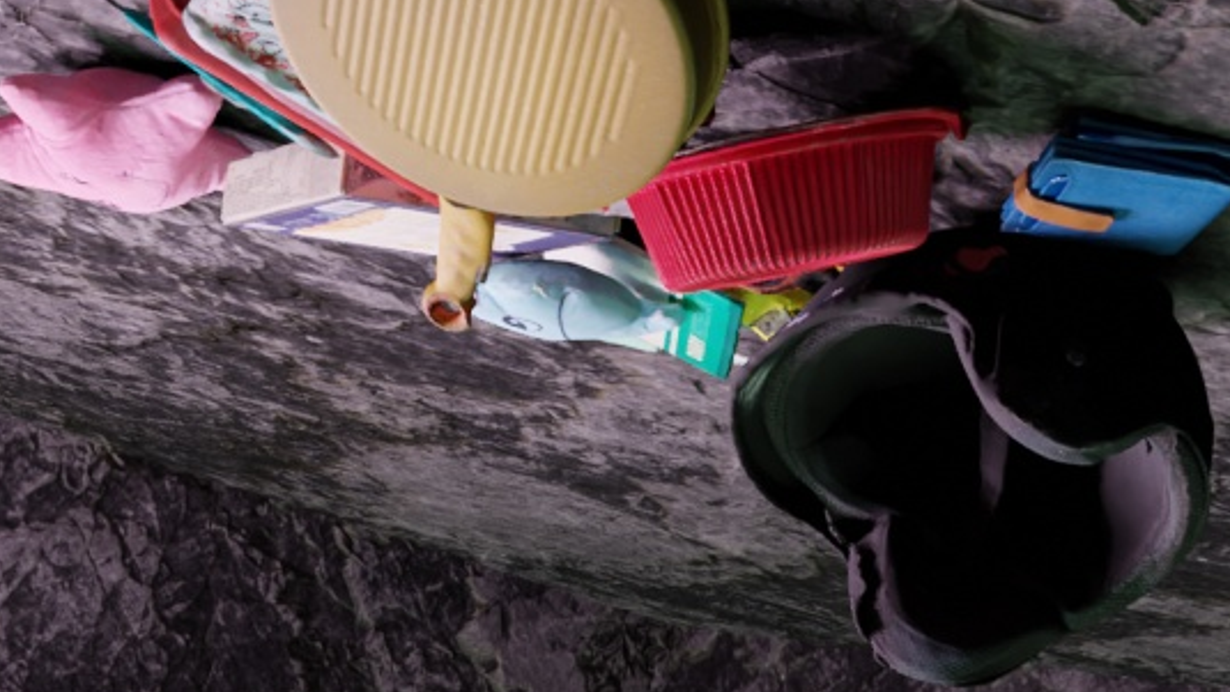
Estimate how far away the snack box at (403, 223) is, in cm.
129.2
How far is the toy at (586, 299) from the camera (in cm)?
138.0
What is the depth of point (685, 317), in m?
1.458
